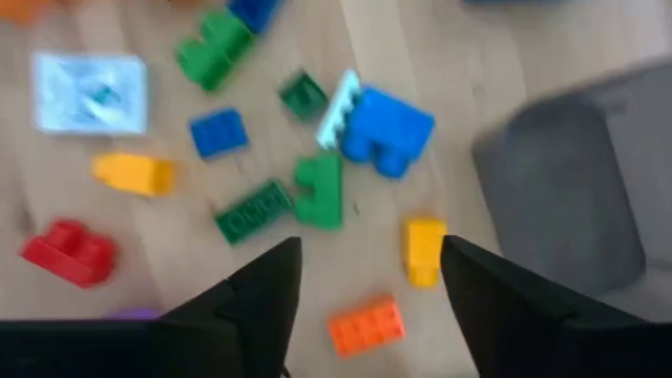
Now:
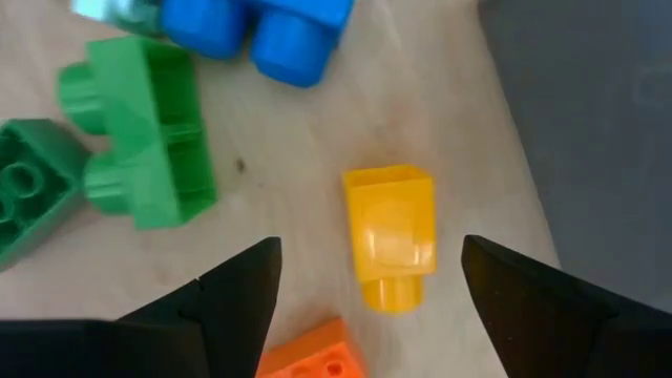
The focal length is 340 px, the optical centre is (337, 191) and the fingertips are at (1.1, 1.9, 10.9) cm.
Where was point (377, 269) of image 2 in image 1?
[417, 263]
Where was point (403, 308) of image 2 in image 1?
[427, 284]
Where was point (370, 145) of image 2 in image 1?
[417, 208]
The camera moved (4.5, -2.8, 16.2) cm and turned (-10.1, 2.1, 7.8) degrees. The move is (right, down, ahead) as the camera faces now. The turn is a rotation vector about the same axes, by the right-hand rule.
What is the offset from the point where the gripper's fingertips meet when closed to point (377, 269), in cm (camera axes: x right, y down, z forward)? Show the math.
Match in image 1: (417, 263)
Lens distortion: small
Without the rotation = (417, 263) rotated by (10.1, -2.1, -7.8) degrees = (407, 192)
Disparity in y = 192 - 269 = -77 px
Pixels from centre = 192 - 191 = 1 px
Depth = (focal length * move down - pixels from centre * move ahead) / disparity = (340 * (-2.8) - 1 * 16.2) / (-77) = (-952 - 16.2) / (-77) = -968.2 / (-77) = 12.6 cm
Right of the camera = (x - centre x) * depth / focal length = (377 - 337) * 12.6 / 340 = 1.5 cm
Down from the camera = (y - centre y) * depth / focal length = (269 - 191) * 12.6 / 340 = 2.9 cm
From the fingertips = (right, down, depth) - fingertips = (1.5, 2.9, 12.6) - (1.1, 1.9, 10.9) = (0.4, 1.0, 1.7) cm
Is that point where the fingertips would close? maybe
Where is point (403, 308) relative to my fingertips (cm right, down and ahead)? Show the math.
Match in image 1: (427, 284)
Lens distortion: small
Without the rotation = (427, 284) rotated by (10.1, -2.1, -7.8) degrees = (419, 210)
Disparity in y = 210 - 308 = -98 px
Pixels from centre = 210 - 191 = 19 px
Depth = (focal length * move down - pixels from centre * move ahead) / disparity = (340 * (-2.8) - 19 * 16.2) / (-98) = (-952 - 307.8) / (-98) = -1259.8 / (-98) = 12.9 cm
Right of the camera = (x - centre x) * depth / focal length = (403 - 337) * 12.9 / 340 = 2.5 cm
Down from the camera = (y - centre y) * depth / focal length = (308 - 191) * 12.9 / 340 = 4.4 cm
From the fingertips = (right, down, depth) - fingertips = (2.5, 4.4, 12.9) - (1.1, 1.9, 10.9) = (1.4, 2.5, 2.0) cm
Is that point where the fingertips would close? no
